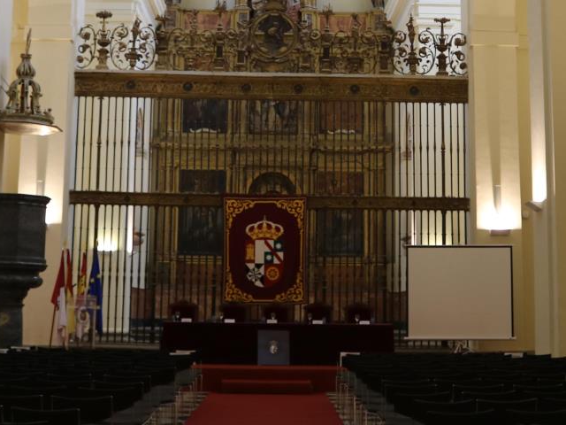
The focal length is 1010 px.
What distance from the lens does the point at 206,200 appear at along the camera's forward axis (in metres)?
18.4

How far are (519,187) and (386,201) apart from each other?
246 cm

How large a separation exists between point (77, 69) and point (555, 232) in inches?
368

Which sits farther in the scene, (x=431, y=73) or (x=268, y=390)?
(x=431, y=73)

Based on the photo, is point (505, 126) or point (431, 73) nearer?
point (505, 126)

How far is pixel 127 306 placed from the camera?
23.0m

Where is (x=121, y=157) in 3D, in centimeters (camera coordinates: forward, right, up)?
(1955, -314, 107)

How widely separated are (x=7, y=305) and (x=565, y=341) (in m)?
7.94

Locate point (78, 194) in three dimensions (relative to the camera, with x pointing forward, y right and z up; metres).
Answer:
(18.34, -3.74, 0.33)

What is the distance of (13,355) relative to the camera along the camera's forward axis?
38.8ft

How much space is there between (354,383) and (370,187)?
1275cm

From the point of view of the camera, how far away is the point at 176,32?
19.0 m

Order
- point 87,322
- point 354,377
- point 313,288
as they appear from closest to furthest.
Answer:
point 354,377
point 87,322
point 313,288

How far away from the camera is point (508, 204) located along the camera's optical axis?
18452 millimetres

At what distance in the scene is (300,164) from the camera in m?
25.6

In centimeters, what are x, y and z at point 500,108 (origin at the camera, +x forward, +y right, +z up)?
(1864, 398, 190)

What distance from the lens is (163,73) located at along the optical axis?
721 inches

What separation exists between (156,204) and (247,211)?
168cm

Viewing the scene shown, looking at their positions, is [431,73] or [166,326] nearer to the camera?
[166,326]

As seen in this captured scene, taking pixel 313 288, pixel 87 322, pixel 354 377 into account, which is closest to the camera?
pixel 354 377

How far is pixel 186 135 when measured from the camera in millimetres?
25923

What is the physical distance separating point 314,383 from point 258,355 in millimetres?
1517

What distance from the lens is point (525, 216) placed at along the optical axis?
1854 cm
